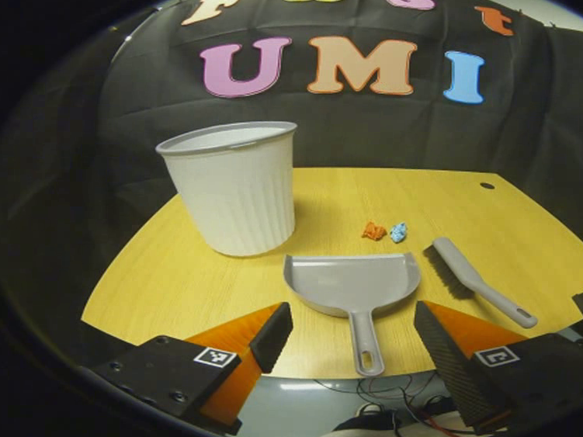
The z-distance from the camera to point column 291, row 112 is 646 mm.
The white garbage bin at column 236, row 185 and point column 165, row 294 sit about 213 mm from each other.
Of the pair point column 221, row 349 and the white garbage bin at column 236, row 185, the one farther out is the white garbage bin at column 236, row 185.
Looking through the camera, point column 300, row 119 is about 652 mm away.
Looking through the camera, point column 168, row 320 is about 276 mm away.
